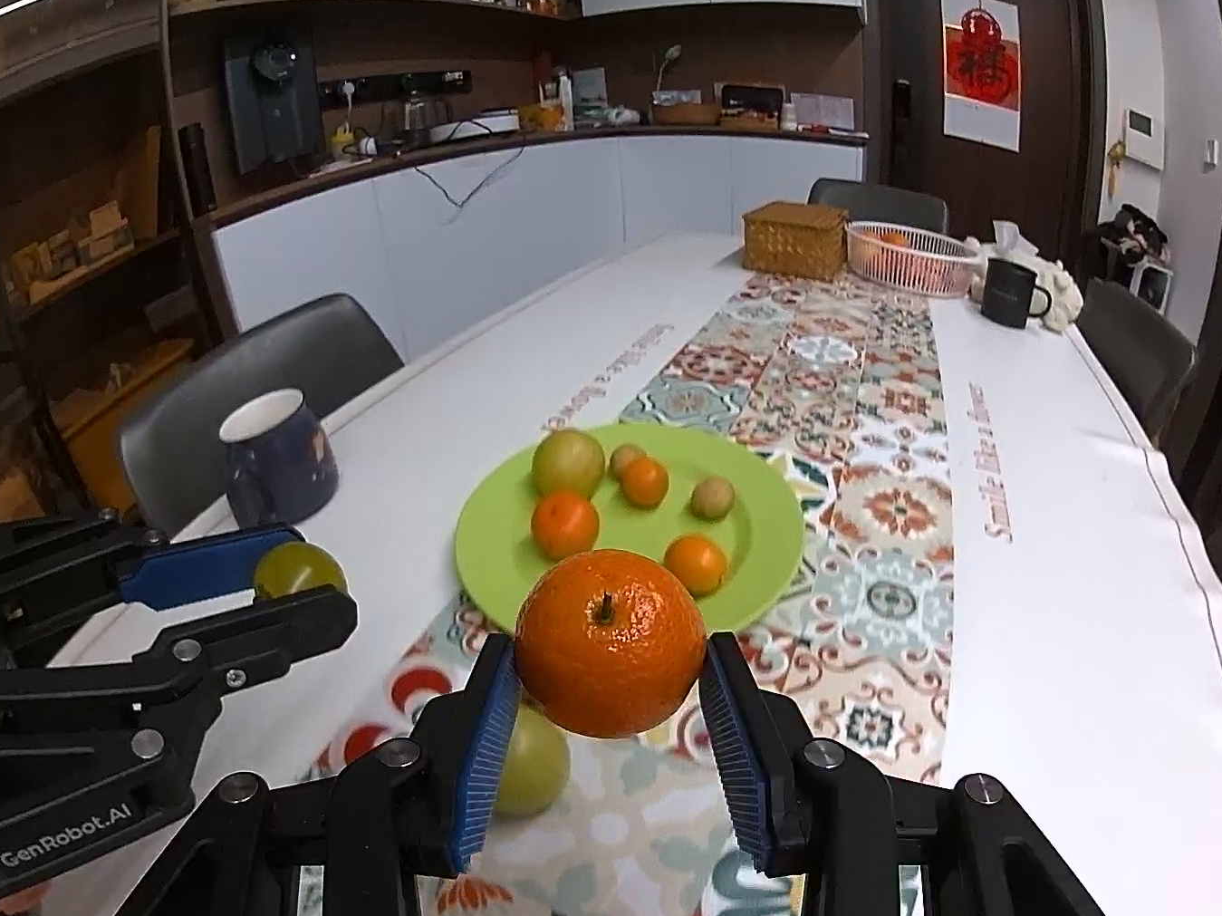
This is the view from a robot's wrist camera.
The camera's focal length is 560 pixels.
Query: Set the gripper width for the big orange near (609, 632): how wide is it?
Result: 38 mm
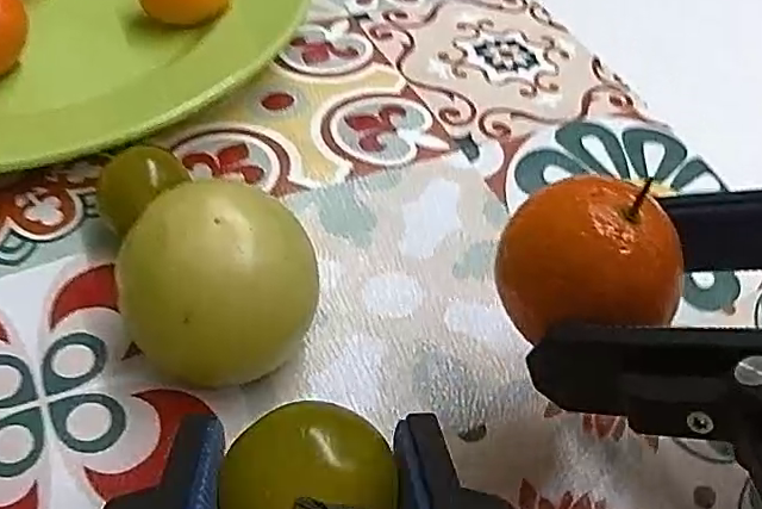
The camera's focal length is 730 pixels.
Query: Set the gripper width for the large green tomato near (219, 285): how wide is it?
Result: 45 mm
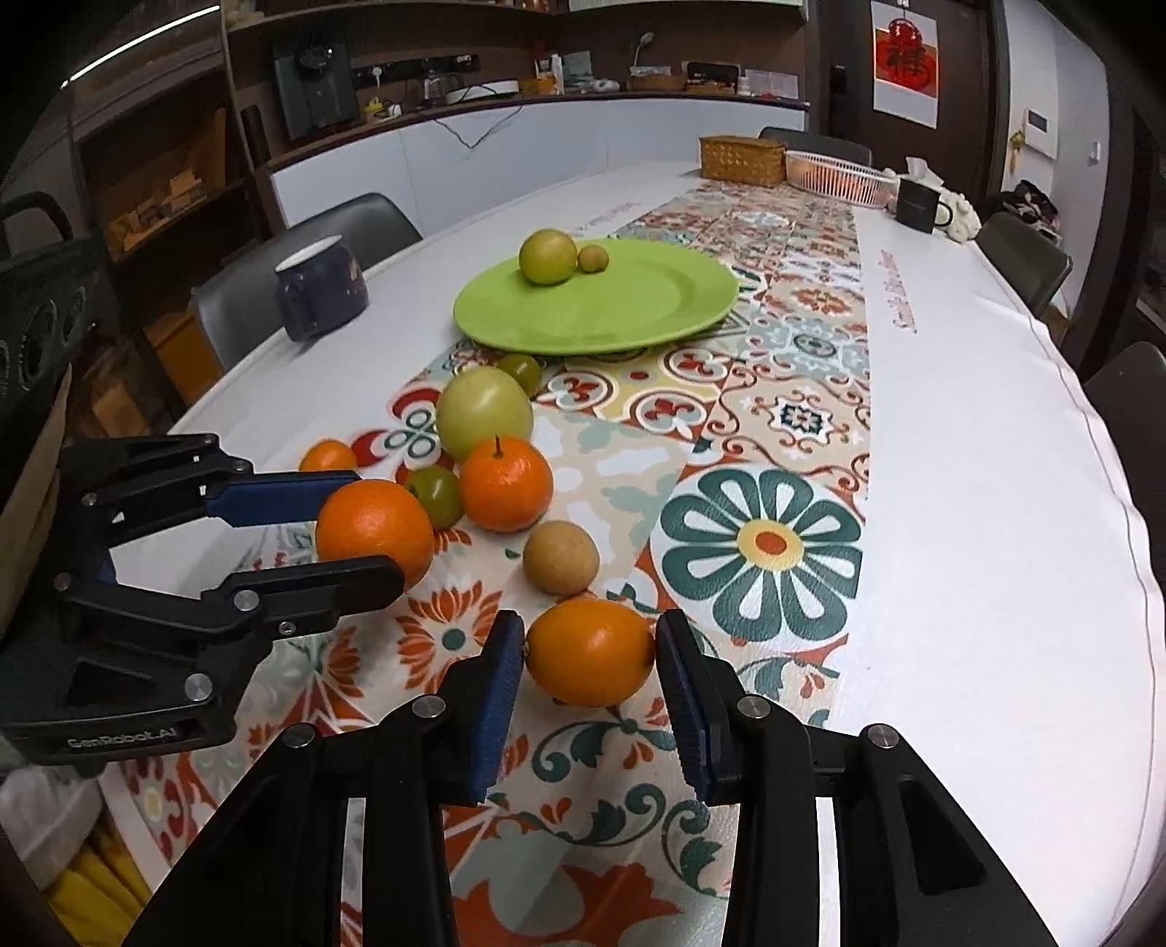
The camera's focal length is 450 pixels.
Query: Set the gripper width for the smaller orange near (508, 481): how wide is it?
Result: 38 mm
